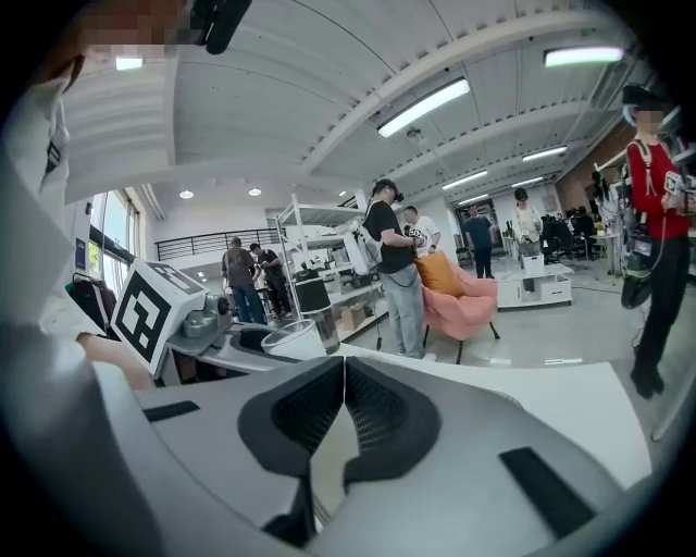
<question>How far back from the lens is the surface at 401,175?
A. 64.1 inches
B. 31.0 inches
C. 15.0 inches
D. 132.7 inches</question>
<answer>D. 132.7 inches</answer>
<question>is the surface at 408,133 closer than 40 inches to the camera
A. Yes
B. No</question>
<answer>B. No</answer>
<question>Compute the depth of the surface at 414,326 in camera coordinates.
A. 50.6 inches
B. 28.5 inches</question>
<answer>A. 50.6 inches</answer>
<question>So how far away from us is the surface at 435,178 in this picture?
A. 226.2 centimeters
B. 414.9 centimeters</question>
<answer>B. 414.9 centimeters</answer>
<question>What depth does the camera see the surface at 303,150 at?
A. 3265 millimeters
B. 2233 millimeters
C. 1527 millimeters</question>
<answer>B. 2233 millimeters</answer>
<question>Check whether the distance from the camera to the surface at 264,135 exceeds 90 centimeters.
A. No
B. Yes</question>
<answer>B. Yes</answer>
